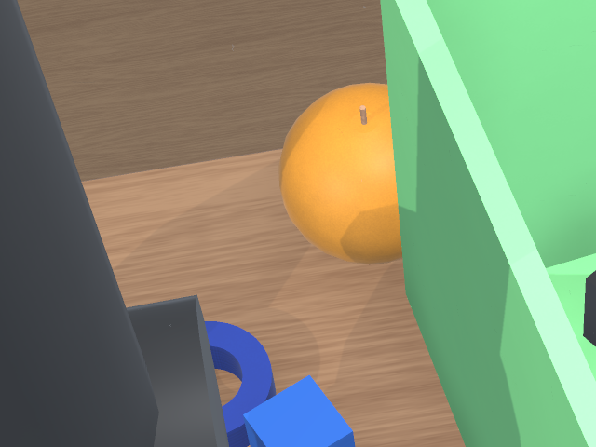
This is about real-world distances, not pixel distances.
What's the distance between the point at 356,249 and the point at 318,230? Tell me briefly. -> 0.7in or so.
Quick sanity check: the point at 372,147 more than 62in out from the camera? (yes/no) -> No
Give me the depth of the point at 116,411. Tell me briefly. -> Looks like 22.1in.
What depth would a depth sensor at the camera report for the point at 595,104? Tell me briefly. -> I'd say 32.0in.
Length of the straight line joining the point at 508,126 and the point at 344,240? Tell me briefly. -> Around 4.0in, point to point.
